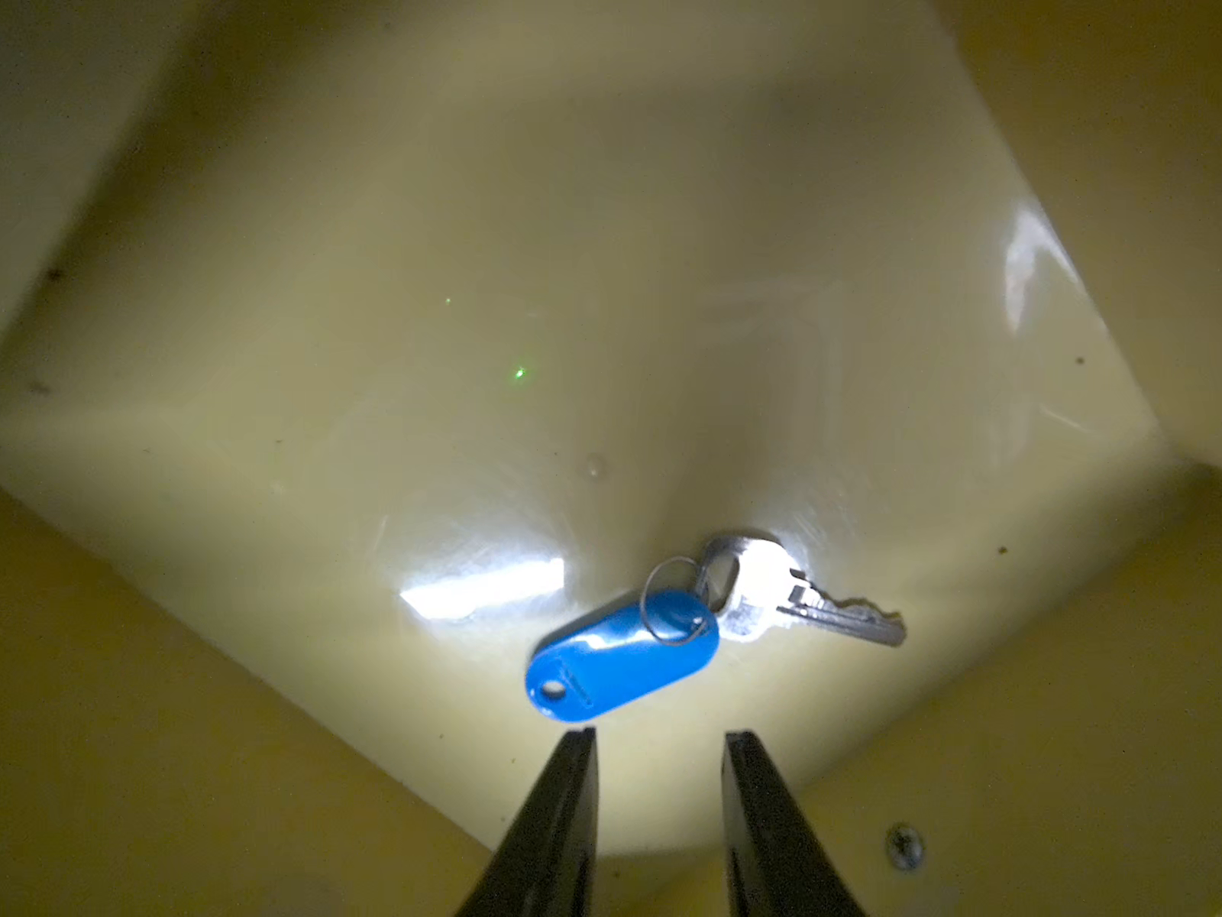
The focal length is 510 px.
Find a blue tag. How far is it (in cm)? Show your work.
Pixel: (601, 666)
Endpoints: (530, 698), (714, 615)
Span in pixels = sqrt((714 - 530)**2 + (698 - 615)**2) = 202 px
True span ~ 4.7 cm
Distance = focal length * true span / span in pixels = 510 * 4.7 / 202 = 11.9 cm
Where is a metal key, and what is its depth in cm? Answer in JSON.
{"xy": [774, 597], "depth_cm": 11.9}
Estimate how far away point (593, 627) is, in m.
0.12
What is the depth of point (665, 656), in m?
0.12
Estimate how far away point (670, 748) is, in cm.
13.1
